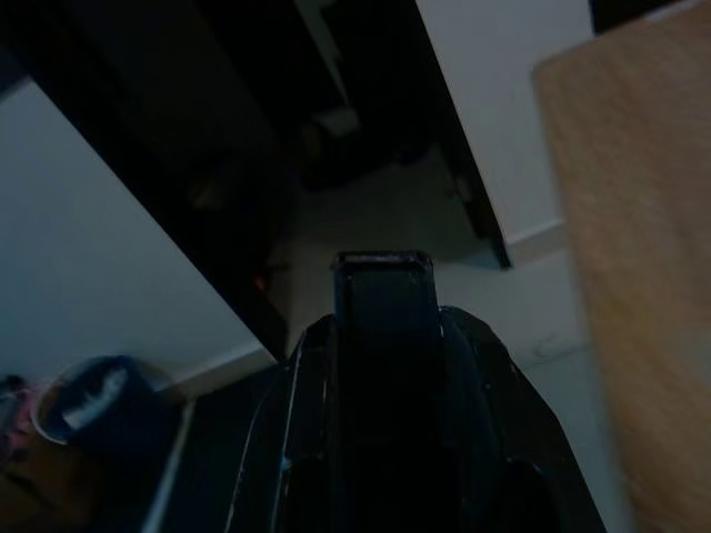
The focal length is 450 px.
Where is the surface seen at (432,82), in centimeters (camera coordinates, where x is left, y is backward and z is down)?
(-18.0, -105.5, -42.5)

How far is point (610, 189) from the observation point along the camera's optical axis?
256 mm

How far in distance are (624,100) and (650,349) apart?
0.244 metres

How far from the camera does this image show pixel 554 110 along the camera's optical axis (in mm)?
372

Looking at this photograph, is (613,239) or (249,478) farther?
(613,239)

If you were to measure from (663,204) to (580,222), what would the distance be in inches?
1.53

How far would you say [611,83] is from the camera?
0.368m

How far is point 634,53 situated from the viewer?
15.52 inches

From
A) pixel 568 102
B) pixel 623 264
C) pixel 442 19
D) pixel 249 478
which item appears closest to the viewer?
pixel 249 478

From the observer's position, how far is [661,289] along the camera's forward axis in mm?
187

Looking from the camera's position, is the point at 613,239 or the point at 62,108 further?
the point at 62,108

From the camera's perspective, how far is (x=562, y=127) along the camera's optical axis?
34.4 cm

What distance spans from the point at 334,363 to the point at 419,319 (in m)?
0.026

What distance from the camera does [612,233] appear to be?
0.226 m

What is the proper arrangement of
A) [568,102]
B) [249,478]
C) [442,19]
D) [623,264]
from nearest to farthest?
[249,478] < [623,264] < [568,102] < [442,19]

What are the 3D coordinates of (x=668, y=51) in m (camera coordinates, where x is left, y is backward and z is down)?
(-0.259, -0.370, -0.175)

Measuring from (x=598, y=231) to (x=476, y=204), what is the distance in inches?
41.42

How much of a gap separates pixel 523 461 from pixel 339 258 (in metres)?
0.062

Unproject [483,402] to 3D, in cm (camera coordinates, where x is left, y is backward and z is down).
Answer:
(-2.1, -7.2, 2.3)

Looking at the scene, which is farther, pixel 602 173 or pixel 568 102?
pixel 568 102

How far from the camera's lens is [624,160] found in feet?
0.895

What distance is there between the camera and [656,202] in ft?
0.754

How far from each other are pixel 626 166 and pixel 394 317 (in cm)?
23.8
